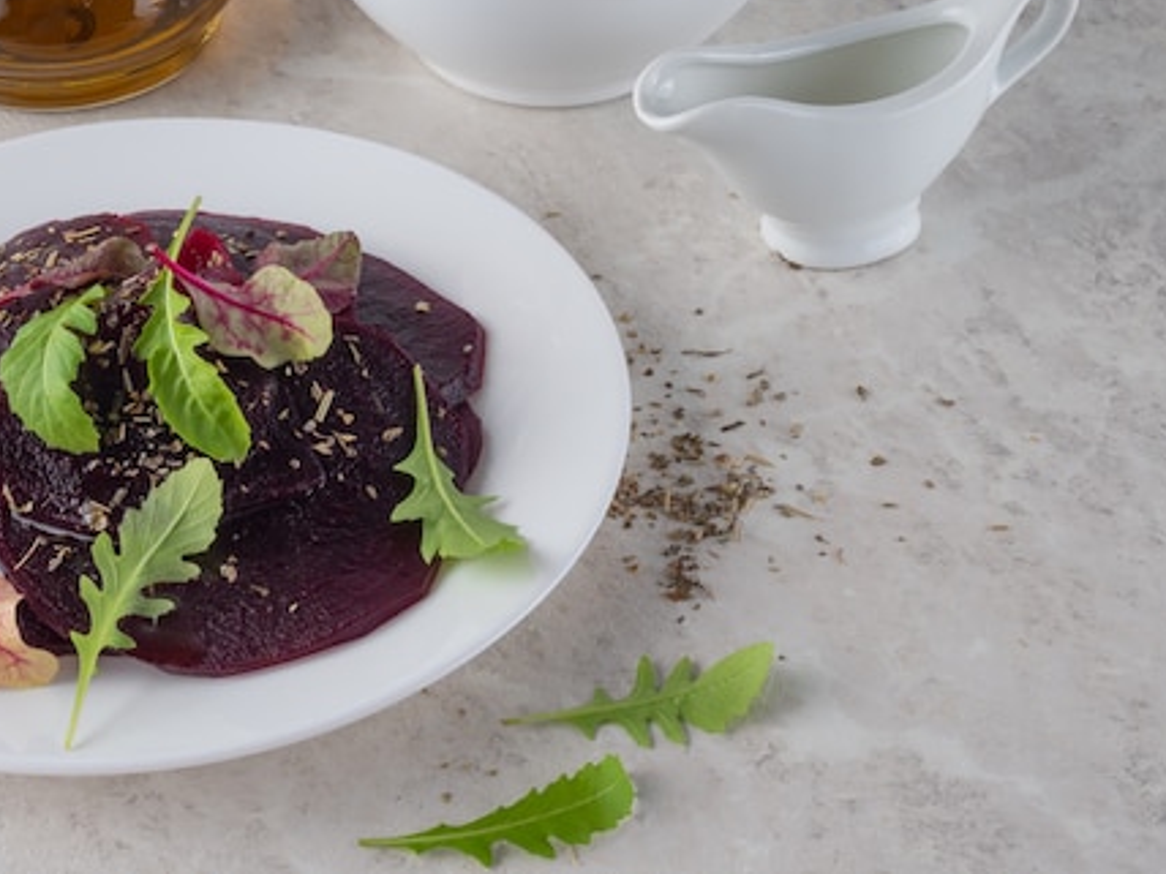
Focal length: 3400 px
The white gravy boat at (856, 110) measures 56 mm across.
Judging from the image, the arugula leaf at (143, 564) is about 66 mm long.
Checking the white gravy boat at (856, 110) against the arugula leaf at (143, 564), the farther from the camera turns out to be the white gravy boat.
